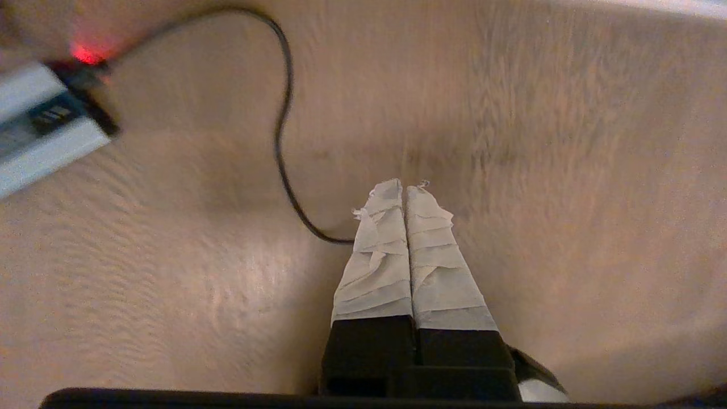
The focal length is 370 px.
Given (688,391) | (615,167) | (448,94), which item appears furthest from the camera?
(688,391)

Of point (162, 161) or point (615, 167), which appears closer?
point (162, 161)

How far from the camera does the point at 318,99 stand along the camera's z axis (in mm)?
570

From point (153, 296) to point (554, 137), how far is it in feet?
2.604

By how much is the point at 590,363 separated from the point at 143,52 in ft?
4.270

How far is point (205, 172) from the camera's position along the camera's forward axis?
554mm

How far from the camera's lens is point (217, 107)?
52.8cm

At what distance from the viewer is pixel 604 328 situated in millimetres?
1034

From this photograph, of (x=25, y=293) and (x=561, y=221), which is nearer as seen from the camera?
(x=25, y=293)

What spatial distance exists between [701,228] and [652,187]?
28.1 centimetres

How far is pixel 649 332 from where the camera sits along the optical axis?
43.86 inches

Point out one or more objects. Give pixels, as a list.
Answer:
- looping black cable (279, 130)

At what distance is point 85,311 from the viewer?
22.46 inches

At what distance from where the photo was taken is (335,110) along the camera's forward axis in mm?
584

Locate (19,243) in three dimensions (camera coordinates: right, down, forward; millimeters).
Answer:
(-477, 47, 510)

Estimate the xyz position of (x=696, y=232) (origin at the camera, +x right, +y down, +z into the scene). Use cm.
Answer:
(92.1, 6.5, 101.8)

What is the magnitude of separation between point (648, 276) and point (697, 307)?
0.308m

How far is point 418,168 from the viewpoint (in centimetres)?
66.9
